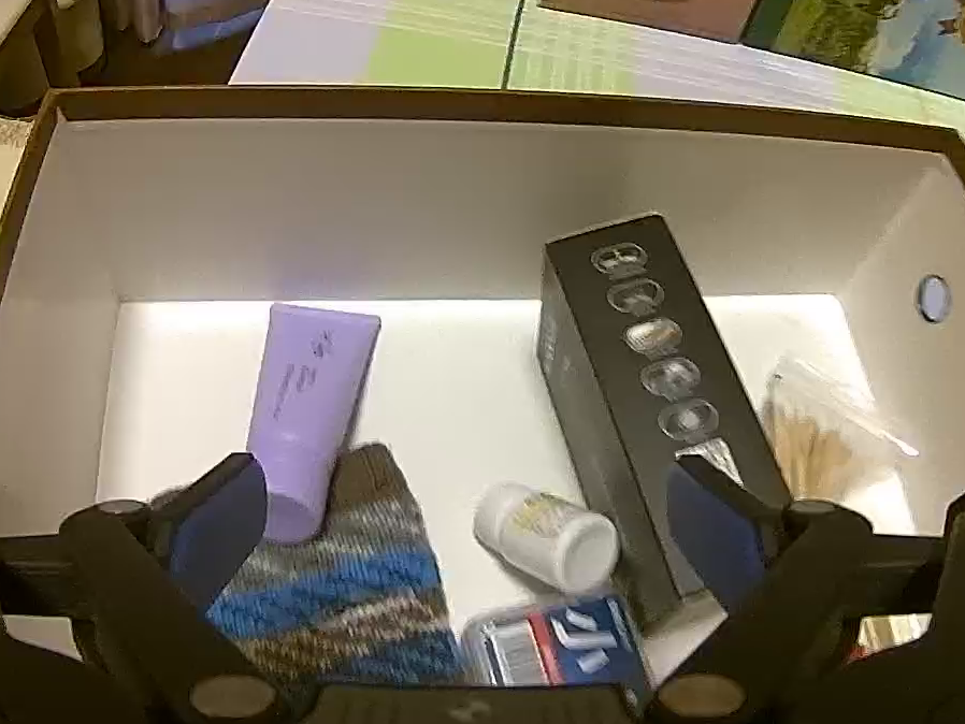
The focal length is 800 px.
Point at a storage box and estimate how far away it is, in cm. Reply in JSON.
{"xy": [140, 262], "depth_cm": 28.9}
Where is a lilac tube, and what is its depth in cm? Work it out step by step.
Location: (318, 349)
Edges: (251, 416), (345, 432)
Span in pixels = sqrt((345 - 251)^2 + (432 - 416)^2) = 95 px
Actual span: about 3.2 cm
Depth = focal length * actual span / span in pixels = 800 * 3.2 / 95 = 26.9 cm
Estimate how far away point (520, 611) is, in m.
0.235
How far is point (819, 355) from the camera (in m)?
0.344
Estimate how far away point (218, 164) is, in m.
0.253
